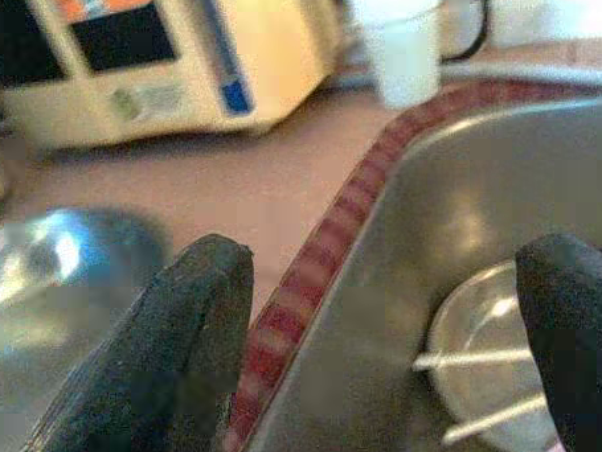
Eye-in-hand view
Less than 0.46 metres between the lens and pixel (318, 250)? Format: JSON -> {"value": true}
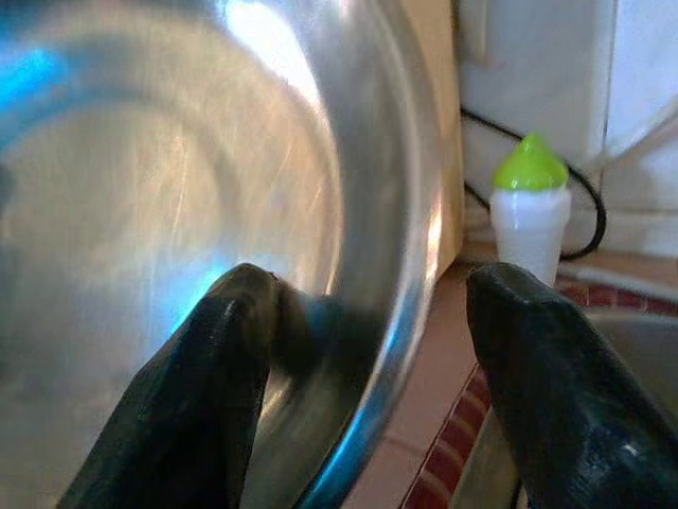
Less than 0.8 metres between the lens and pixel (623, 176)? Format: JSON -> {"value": true}
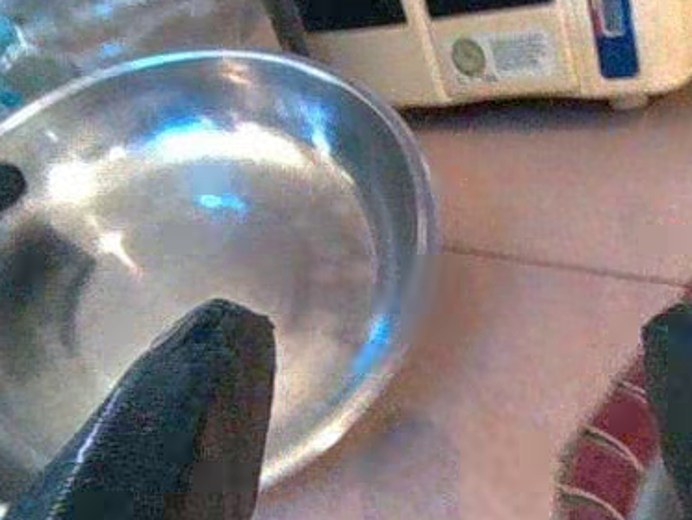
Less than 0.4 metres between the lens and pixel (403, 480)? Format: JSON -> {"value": true}
